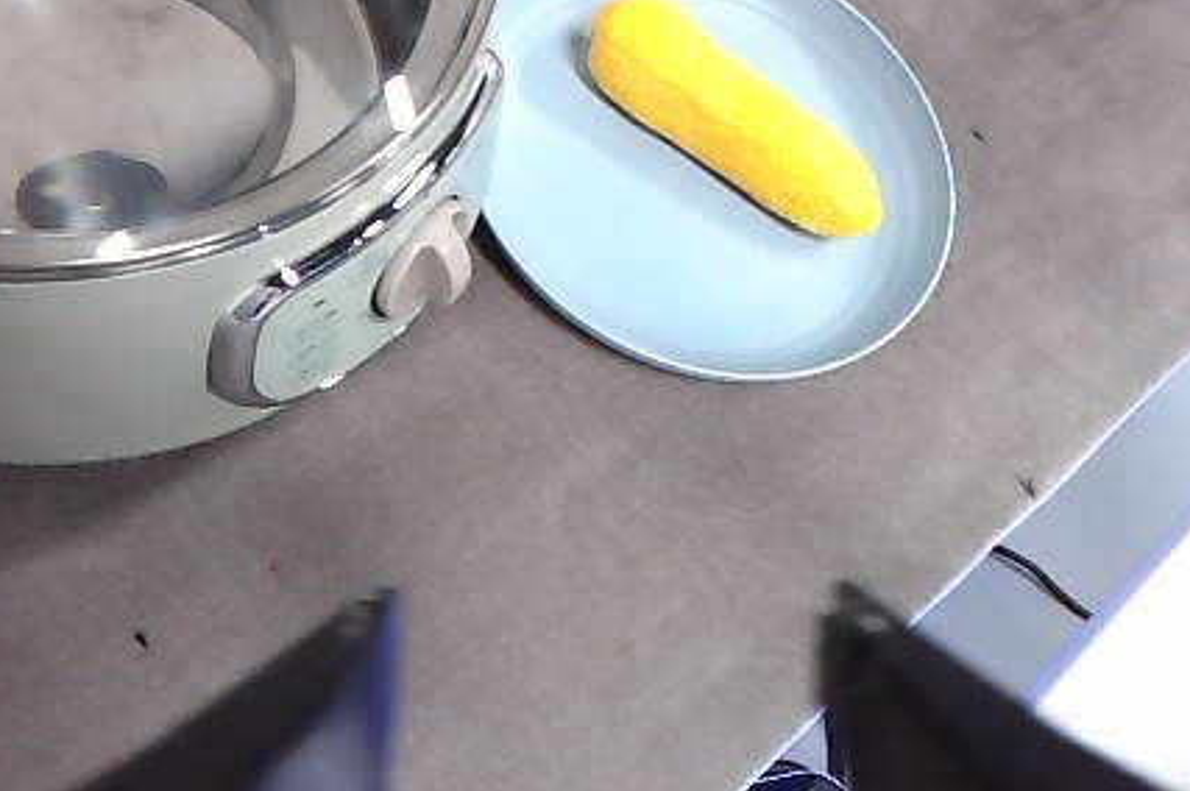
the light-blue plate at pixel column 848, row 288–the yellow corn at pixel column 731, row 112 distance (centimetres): 8
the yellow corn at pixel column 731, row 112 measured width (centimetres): 4
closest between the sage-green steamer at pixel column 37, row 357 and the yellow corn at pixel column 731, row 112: sage-green steamer
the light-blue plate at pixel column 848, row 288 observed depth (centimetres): 49
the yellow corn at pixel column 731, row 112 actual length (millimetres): 135
